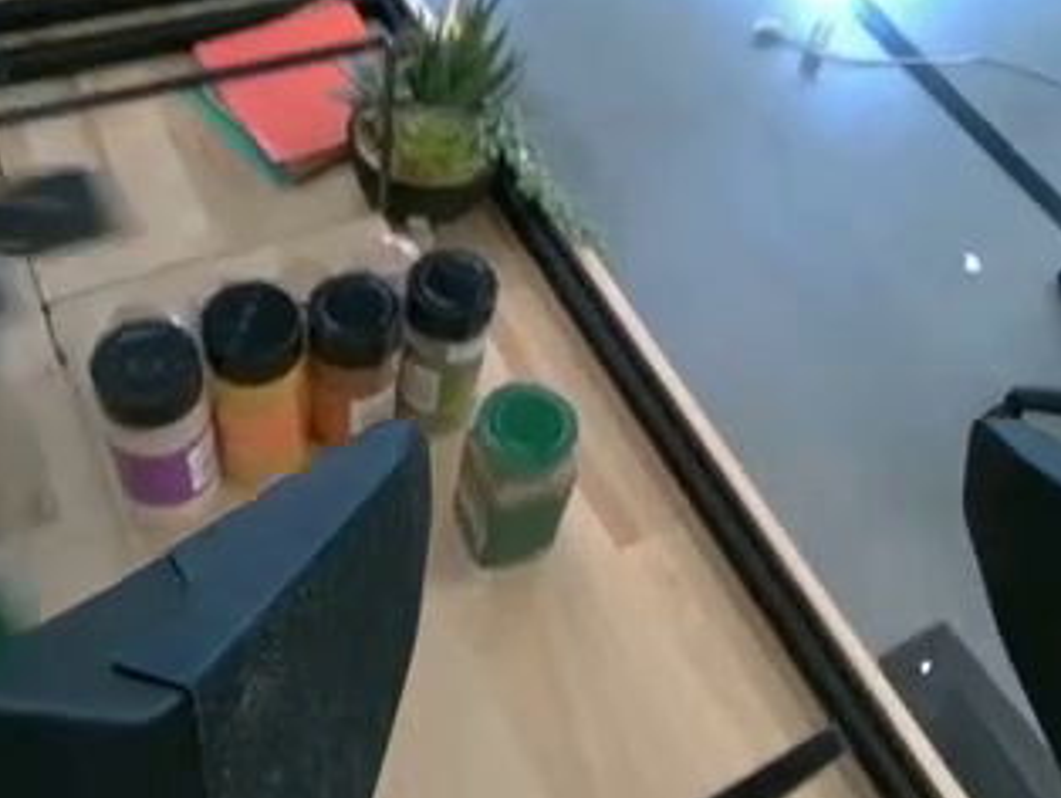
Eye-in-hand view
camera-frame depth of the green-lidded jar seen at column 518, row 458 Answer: About 47.5 cm
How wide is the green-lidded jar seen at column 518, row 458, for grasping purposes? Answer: About 5.2 cm
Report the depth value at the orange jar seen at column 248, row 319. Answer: About 48.5 cm
